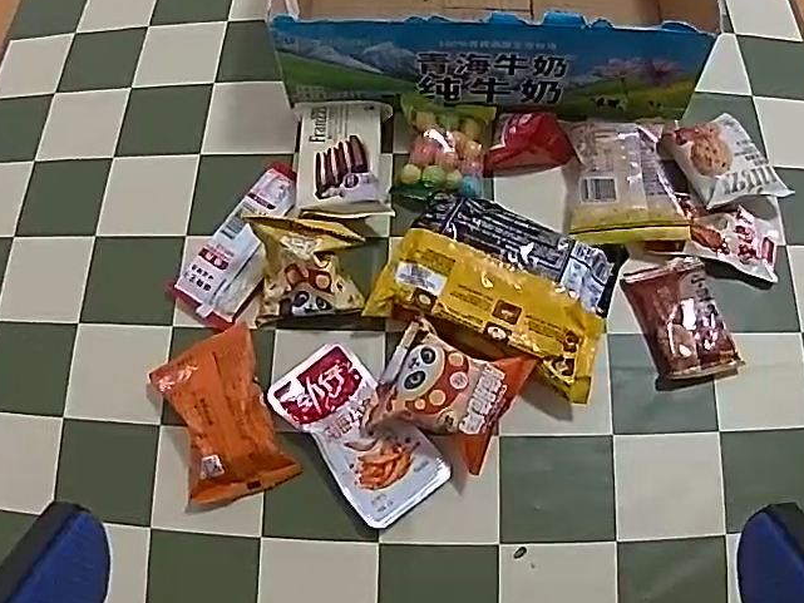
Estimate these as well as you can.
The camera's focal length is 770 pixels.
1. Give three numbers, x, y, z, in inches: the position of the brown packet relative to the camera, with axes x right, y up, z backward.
(7.9, -1.0, -21.9)
